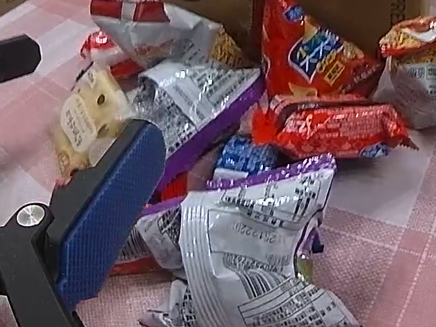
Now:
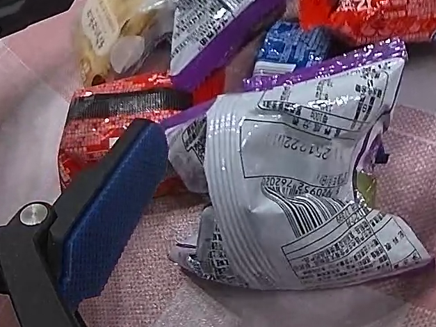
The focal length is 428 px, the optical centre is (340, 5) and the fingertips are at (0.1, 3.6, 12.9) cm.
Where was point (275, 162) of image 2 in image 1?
[233, 243]
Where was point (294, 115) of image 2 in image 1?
[248, 209]
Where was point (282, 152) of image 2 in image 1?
[239, 236]
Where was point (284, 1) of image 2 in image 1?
[238, 120]
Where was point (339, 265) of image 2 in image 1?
[283, 325]
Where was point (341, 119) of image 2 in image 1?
[284, 213]
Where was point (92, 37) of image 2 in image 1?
[71, 134]
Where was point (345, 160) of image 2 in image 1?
[288, 245]
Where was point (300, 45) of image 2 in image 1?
[251, 157]
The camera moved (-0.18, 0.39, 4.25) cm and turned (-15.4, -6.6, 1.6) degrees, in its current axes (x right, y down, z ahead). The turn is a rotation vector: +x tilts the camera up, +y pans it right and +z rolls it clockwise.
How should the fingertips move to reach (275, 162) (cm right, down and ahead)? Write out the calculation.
In image 1: (233, 243)
Lens distortion: too large to triangulate
Depth by eye ~ 11.6 cm
Right of the camera ~ -1.9 cm
Down from the camera ~ 4.5 cm
From the fingertips = (right, down, depth) - fingertips = (-1.9, 4.5, 11.6) - (0.1, 3.6, 12.9) = (-2.0, 0.9, -1.3) cm
If I closed now, would that point be between the fingertips? yes
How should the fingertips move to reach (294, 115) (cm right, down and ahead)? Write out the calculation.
In image 1: (248, 209)
Lens distortion: too large to triangulate
Depth by eye ~ 11.8 cm
Right of the camera = (x - centre x) * depth / focal length = (294 - 340) * 11.8 / 428 = -1.3 cm
Down from the camera = (y - centre y) * depth / focal length = (115 - 5) * 11.8 / 428 = 3.0 cm
From the fingertips = (right, down, depth) - fingertips = (-1.3, 3.0, 11.8) - (0.1, 3.6, 12.9) = (-1.4, -0.6, -1.1) cm
If I closed now, would that point be between the fingertips? yes
